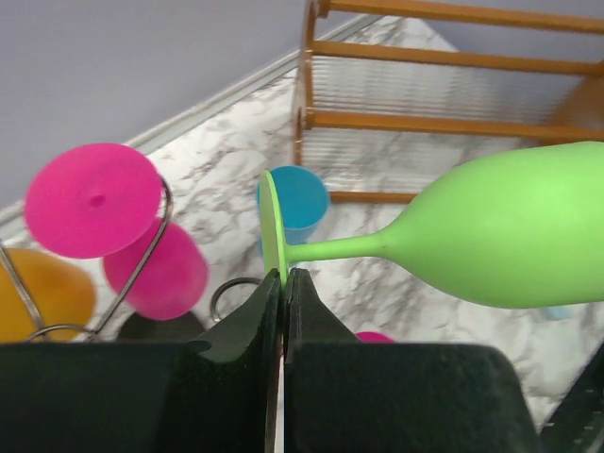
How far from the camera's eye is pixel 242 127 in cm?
64.6

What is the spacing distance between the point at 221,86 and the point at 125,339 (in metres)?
0.454

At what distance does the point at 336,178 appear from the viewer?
629 millimetres

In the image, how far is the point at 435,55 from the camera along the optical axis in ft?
1.778

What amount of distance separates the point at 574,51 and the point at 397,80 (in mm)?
296

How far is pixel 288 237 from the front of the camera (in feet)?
1.414

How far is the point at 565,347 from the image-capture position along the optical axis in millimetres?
568

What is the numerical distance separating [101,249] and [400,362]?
0.206m

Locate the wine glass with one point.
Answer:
(510,231)

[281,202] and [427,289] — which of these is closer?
[281,202]

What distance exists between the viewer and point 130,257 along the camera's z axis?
0.890ft

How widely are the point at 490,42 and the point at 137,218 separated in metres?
0.794

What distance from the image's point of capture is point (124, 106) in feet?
1.827

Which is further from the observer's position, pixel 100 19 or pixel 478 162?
pixel 100 19

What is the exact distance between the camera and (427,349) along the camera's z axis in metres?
0.033

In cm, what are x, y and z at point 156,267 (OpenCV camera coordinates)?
(-11.5, 2.8, 28.5)

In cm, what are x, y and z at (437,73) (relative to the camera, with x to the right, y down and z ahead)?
(26.6, -31.9, 74.0)

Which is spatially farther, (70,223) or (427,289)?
(427,289)
